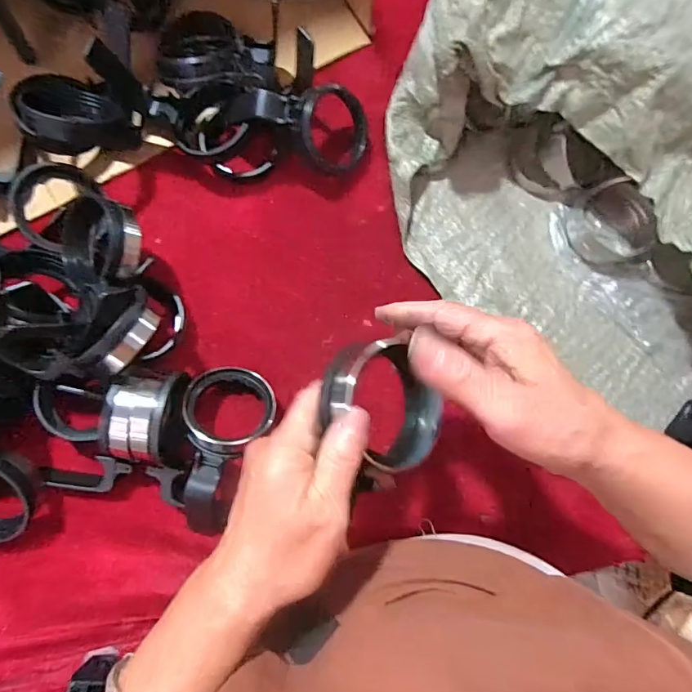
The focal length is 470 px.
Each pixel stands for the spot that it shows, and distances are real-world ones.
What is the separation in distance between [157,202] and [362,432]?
1.016 ft

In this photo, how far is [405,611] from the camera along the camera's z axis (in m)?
0.230

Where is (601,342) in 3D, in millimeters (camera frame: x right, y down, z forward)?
(223, -3, 420)

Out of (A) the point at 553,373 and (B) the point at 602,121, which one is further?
(B) the point at 602,121

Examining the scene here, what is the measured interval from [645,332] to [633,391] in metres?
0.056

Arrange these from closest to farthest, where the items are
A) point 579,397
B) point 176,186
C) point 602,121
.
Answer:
point 579,397, point 602,121, point 176,186

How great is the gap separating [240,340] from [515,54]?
0.318 m

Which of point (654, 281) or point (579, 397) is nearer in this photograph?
point (579, 397)

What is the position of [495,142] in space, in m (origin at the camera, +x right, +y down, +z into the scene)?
(0.137, -0.188, 0.443)

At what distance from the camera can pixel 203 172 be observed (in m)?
0.416

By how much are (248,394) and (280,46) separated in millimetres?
324

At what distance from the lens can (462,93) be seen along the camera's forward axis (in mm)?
373

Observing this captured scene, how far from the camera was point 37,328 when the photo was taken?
1.077 ft

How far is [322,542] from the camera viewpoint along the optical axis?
213 millimetres

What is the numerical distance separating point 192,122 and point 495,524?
1.419 ft

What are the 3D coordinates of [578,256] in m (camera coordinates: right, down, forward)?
(0.208, -0.081, 0.432)

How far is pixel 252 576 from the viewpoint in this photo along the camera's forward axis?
21.4cm

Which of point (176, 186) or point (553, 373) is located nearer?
point (553, 373)

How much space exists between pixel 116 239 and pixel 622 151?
15.35 inches

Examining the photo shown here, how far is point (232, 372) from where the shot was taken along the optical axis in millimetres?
371

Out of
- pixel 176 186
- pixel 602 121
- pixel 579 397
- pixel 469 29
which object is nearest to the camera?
pixel 579 397

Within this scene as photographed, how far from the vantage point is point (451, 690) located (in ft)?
0.569

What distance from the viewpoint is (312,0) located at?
1.471 ft
